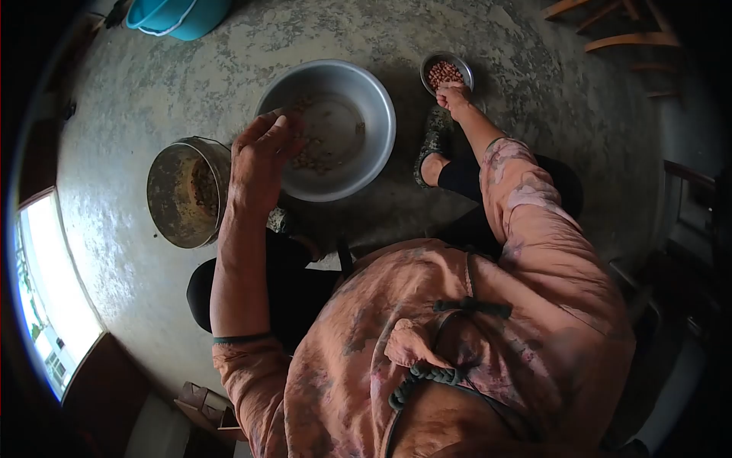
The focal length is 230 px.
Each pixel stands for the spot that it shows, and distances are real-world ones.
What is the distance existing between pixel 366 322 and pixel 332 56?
0.702m

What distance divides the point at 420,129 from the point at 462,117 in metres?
0.257

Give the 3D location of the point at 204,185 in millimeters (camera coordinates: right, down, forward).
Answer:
(-523, -134, 574)

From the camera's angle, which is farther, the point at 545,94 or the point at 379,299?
the point at 545,94

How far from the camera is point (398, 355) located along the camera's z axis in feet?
0.563

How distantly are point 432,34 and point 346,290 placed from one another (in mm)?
794

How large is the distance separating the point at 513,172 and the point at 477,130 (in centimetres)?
13.1

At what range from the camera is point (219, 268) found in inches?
8.98

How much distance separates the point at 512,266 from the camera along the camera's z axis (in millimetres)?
241

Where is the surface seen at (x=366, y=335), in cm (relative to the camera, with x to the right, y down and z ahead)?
(-0.7, 10.9, 22.1)

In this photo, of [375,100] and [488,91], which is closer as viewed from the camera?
[375,100]

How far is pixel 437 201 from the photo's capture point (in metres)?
0.742

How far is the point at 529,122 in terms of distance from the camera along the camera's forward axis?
0.672 metres

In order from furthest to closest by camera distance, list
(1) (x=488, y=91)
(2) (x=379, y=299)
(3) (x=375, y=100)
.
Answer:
1. (1) (x=488, y=91)
2. (3) (x=375, y=100)
3. (2) (x=379, y=299)

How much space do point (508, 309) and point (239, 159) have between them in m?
0.307

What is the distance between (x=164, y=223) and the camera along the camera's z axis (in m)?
0.434

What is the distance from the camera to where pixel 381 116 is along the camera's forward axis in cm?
54.7

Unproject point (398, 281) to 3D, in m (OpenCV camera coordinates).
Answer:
(0.029, 0.060, 0.262)

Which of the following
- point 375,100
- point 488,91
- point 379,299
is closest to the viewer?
point 379,299

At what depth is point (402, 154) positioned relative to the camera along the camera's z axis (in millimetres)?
677

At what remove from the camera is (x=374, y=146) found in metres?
0.587

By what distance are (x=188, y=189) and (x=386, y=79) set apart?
0.704m
